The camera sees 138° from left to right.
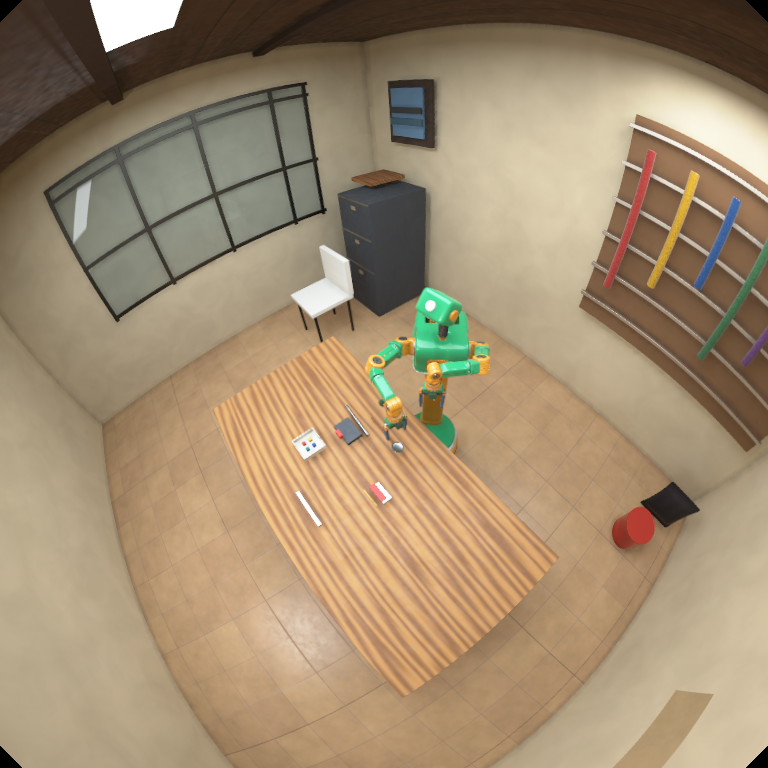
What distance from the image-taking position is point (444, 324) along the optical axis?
121.2 cm

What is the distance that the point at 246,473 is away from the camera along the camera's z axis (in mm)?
1470

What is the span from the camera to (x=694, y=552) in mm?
1241

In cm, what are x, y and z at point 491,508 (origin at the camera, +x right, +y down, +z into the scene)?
(48.3, 56.0, 130.0)

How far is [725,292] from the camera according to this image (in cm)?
98.5

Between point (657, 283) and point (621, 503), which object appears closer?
point (657, 283)

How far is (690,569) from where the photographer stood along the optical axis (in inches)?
45.37

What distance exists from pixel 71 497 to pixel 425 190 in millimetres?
4063

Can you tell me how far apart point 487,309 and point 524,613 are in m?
2.644

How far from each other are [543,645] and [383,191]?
3.749 m

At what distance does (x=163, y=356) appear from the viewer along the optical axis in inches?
110.83

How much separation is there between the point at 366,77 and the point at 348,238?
1.829 m

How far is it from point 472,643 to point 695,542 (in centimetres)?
197.2

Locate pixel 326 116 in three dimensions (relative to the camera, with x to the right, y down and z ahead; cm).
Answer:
(-55.6, -258.7, 227.6)

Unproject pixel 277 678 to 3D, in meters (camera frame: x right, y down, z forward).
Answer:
(-0.688, 1.902, 1.343)

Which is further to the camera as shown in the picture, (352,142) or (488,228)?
(352,142)

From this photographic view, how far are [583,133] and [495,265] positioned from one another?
4.692ft

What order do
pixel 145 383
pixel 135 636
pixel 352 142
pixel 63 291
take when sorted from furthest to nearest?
pixel 145 383
pixel 352 142
pixel 63 291
pixel 135 636

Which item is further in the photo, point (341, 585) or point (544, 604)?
point (544, 604)

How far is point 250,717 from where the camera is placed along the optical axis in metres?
1.123

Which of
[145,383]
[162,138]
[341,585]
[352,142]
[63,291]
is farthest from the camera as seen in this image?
[145,383]

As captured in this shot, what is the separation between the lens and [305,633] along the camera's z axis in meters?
1.560

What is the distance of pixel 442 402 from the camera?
1.342 m
